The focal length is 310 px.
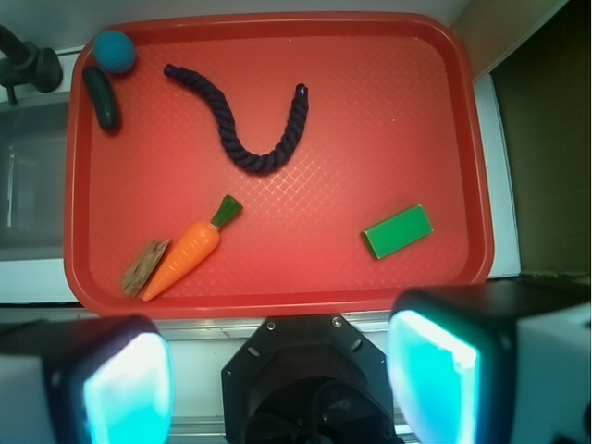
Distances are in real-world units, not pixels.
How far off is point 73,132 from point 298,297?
27.6 cm

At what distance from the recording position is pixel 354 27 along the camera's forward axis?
31.5cm

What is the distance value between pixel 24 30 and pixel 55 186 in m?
0.18

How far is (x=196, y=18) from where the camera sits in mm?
306

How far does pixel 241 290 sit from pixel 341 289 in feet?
0.32

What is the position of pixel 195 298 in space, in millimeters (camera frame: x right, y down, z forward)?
(-81, 68, 289)

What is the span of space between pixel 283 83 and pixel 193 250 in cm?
19.1

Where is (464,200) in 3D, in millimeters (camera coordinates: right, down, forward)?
(189, -27, 306)

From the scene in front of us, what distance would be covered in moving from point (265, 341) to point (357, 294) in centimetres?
9.7

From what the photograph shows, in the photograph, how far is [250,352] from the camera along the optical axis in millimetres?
258

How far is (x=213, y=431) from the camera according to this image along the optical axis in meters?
0.28

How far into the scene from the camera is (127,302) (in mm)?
286

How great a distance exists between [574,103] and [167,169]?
37.5 cm

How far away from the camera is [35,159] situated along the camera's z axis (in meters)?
0.30

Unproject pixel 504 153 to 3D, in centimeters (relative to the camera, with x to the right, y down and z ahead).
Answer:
(24.3, -8.0, 31.7)

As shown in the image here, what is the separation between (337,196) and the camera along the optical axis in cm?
30.3

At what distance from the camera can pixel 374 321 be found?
0.956 feet

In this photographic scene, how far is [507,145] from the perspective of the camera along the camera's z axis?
12.47 inches
